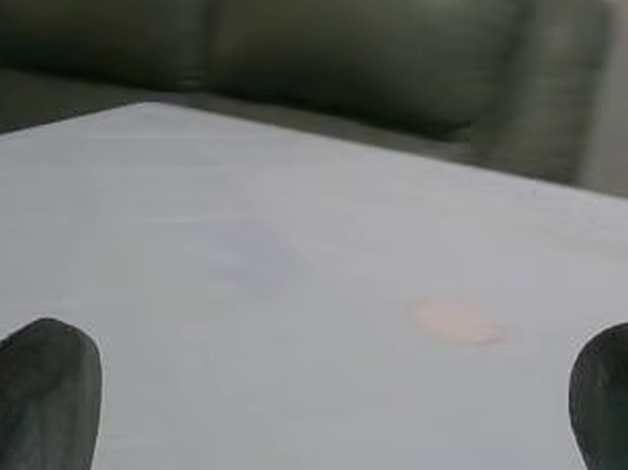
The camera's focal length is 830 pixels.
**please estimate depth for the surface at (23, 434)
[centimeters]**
7.0 centimeters

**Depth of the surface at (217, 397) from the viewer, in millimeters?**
319 millimeters

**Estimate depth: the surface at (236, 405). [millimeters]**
315 millimeters

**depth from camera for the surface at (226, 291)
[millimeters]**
423 millimeters

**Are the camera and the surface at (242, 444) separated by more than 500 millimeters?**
nope

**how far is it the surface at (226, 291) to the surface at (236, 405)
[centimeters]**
11.5 centimeters

